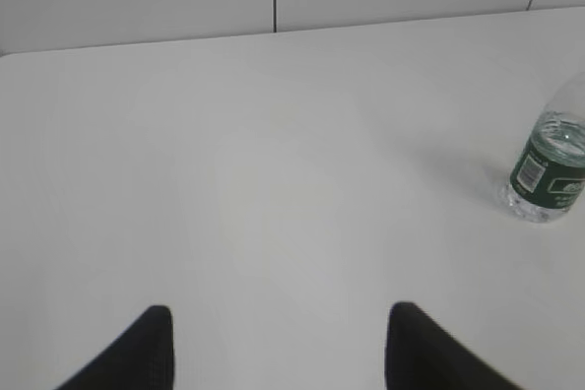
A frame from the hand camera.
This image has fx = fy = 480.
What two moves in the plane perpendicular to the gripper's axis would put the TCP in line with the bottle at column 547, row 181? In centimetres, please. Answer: It's 23.8 cm right and 6.5 cm down.
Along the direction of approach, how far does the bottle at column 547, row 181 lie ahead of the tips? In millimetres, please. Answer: 308 mm or so.
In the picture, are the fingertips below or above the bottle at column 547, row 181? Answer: The fingertips appear below the bottle at column 547, row 181 in the picture.
